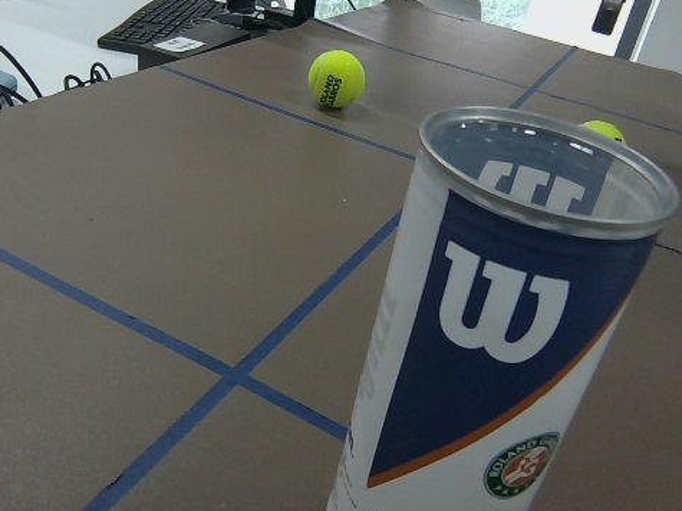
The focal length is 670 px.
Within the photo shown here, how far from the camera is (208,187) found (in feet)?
1.934

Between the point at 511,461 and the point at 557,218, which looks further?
the point at 511,461

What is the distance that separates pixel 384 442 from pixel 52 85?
0.928 metres

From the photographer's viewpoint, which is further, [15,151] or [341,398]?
[15,151]

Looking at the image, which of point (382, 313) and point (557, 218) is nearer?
point (557, 218)

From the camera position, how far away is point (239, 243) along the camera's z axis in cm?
52.2

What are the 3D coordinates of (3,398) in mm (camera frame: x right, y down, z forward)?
(-180, 76, 353)

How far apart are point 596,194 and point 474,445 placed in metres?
0.091

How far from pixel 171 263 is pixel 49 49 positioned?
0.817m

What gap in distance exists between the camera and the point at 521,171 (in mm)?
231

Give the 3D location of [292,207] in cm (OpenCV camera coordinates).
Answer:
(-4.3, -4.2, 58.4)

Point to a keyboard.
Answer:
(174, 22)

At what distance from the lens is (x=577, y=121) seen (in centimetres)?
92.8

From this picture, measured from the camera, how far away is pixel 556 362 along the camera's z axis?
197 millimetres

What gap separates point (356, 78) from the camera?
78.8 cm

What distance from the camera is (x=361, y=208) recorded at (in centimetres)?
60.6

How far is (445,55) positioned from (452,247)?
0.987 meters

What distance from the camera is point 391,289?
0.221m
